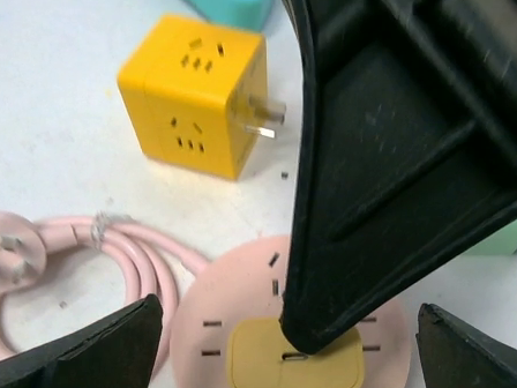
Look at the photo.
How far should the jaws open to grab the plug @ (x=194, y=81)? Tell me briefly.
Edge to edge, the plug @ (x=194, y=81) spans 3.4 inches.

From this vantage point, how far off is the pink round socket hub @ (x=240, y=286)? Answer in a sentence.
The camera depth at the pink round socket hub @ (x=240, y=286) is 7.8 inches.

whats closer to the camera the small yellow adapter @ (x=283, y=387) or the plug @ (x=194, y=81)
Answer in a sentence.
Of the small yellow adapter @ (x=283, y=387) and the plug @ (x=194, y=81), the shallower in depth is the small yellow adapter.

